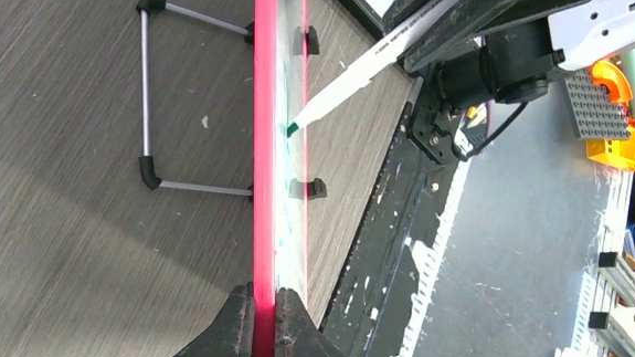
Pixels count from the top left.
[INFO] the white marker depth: 17.9 centimeters
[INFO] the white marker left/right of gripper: right
